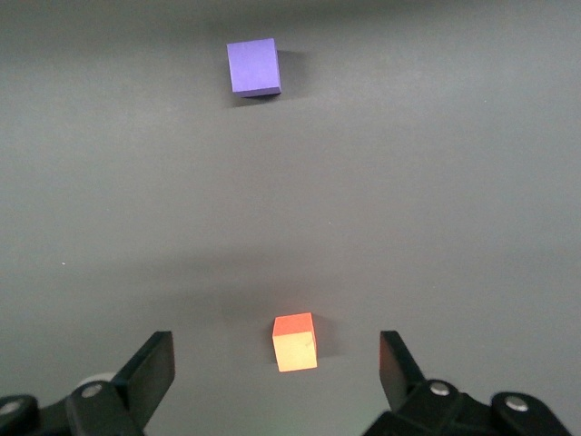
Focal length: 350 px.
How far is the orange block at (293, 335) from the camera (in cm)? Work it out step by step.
True size: about 8.0 cm
Opposite edges: (291, 316), (298, 369)
Apparent size = sqrt((298 - 291)^2 + (369 - 316)^2) = 53 px
Depth = focal length * true size / apparent size = 350 * 8.0 / 53 = 52.8 cm
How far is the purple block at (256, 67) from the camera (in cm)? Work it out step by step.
True size: about 6.0 cm
Opposite edges: (231, 71), (277, 65)
Apparent size = sqrt((277 - 231)^2 + (71 - 65)^2) = 46 px
Depth = focal length * true size / apparent size = 350 * 6.0 / 46 = 45.7 cm
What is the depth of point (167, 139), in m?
0.526
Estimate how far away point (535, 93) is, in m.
0.500
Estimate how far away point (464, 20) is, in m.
0.484
